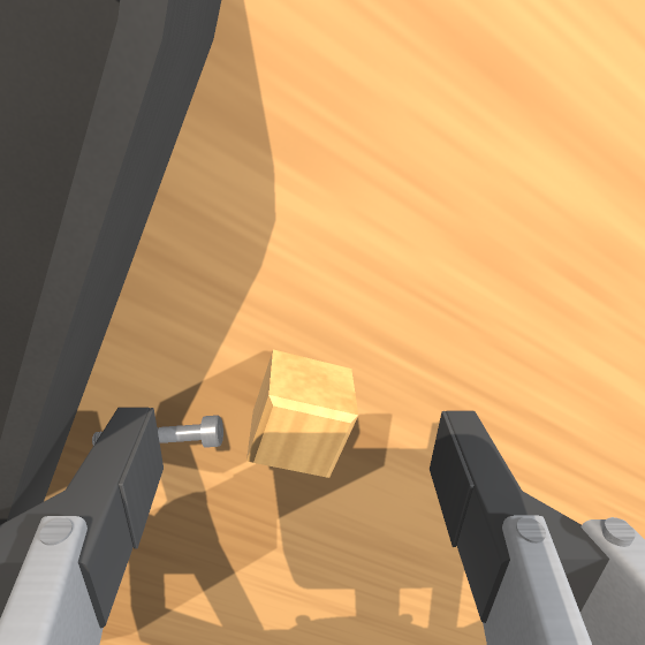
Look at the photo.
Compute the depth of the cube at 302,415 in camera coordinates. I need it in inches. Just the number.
3.9
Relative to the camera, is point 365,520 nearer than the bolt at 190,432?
no
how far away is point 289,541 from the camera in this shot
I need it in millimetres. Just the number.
149
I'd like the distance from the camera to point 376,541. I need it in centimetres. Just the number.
15.0
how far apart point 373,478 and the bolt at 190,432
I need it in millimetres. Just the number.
53
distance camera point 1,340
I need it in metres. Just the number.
0.106
